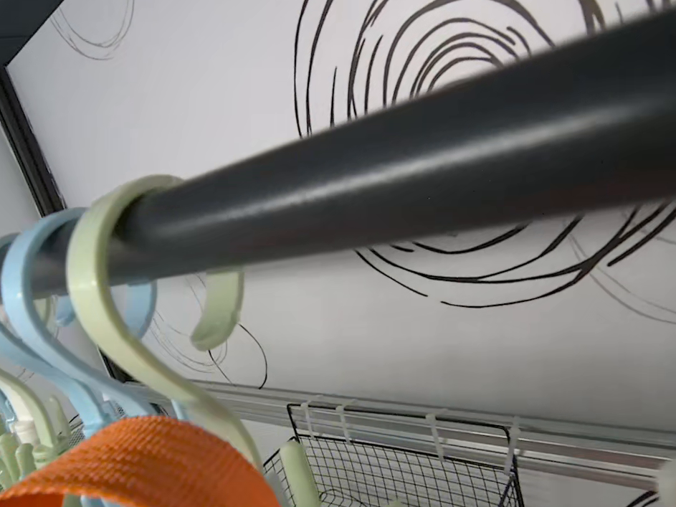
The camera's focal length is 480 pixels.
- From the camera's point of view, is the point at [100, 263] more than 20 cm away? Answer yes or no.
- no
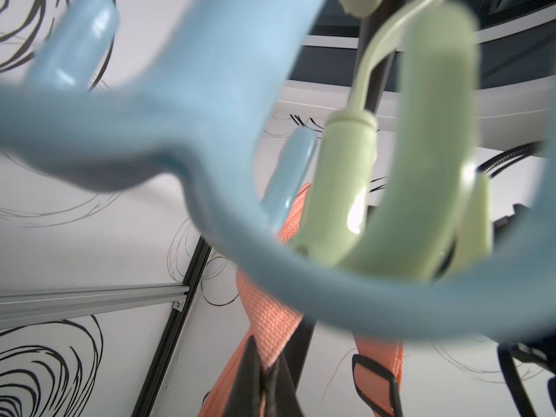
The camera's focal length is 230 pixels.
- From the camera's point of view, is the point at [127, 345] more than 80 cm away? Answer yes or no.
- no
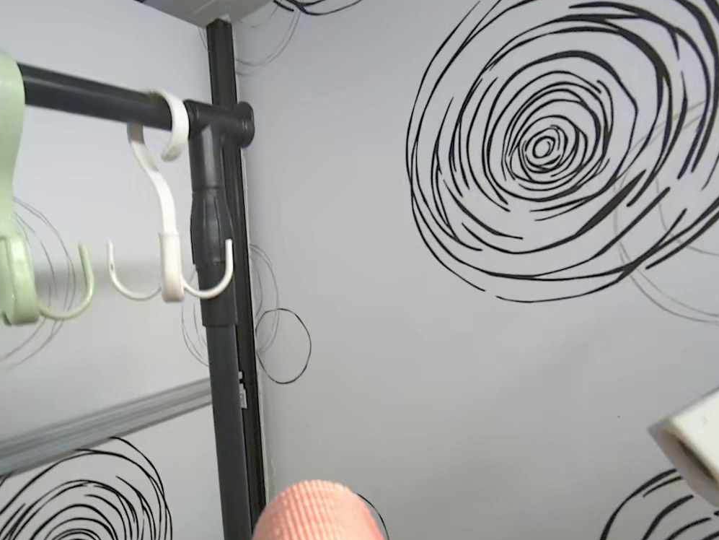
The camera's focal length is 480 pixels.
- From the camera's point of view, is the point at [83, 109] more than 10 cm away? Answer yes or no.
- yes
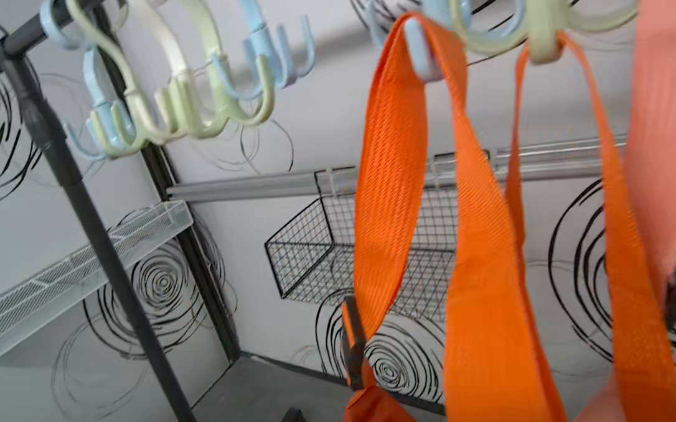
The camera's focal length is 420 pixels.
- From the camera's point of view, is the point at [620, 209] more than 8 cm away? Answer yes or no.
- yes
